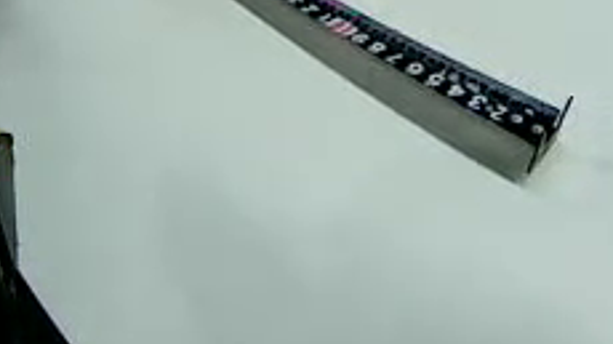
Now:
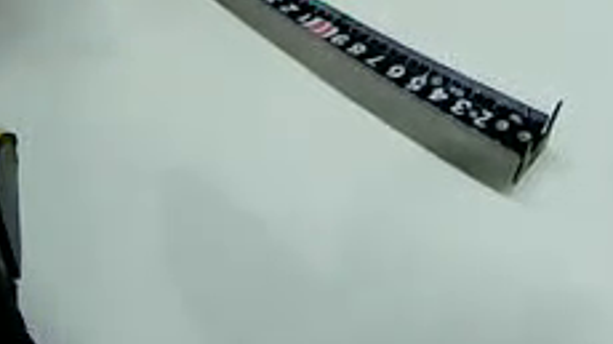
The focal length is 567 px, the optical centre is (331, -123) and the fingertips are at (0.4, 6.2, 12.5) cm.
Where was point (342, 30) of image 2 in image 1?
[362, 29]
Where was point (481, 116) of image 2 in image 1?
[496, 110]
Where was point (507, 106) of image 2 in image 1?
[521, 101]
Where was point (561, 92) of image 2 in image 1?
[571, 87]
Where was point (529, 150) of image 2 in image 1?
[542, 142]
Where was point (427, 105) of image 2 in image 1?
[445, 100]
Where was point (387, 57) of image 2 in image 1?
[406, 55]
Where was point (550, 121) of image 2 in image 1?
[561, 115]
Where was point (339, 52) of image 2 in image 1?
[360, 50]
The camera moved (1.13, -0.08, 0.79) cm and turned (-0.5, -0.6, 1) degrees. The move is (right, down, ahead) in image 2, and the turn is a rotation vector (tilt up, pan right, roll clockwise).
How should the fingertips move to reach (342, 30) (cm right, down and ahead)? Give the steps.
Match in image 1: (362, 29)
Lens distortion: small
Corrected for the turn = (362, 29) rotated by (0.5, 0.6, -1) degrees = (370, 23)
Parallax in x = 370 - 342 = 28 px
Pixels from centre = 370 - 331 = 39 px
Depth = (focal length * move right - pixels from centre * move ahead) / parallax = (567 * 1.13 - 39 * 0.79) / 28 = (640.71 - 30.81) / 28 = 609.9 / 28 = 21.8 cm
Right of the camera = (x - centre x) * depth / focal length = (342 - 331) * 21.8 / 567 = 0.4 cm
Down from the camera = (y - centre y) * depth / focal length = (30 - (-123)) * 21.8 / 567 = 5.9 cm
Offset = (right, down, depth) - fingertips = (0.4, 5.9, 21.8) - (0.4, 6.2, 12.5) = (0.0, -0.3, 9.3) cm
Between the fingers? no
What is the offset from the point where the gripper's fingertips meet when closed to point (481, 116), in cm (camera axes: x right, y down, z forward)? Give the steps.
Match in image 1: (496, 110)
Lens distortion: too large to triangulate
Depth ~ 17.8 cm
Right of the camera ~ 5.1 cm
Down from the camera ~ 8.2 cm
Offset = (right, down, depth) - fingertips = (5.1, 8.2, 17.8) - (0.4, 6.2, 12.5) = (4.7, 2.0, 5.3) cm
Between the fingers? no
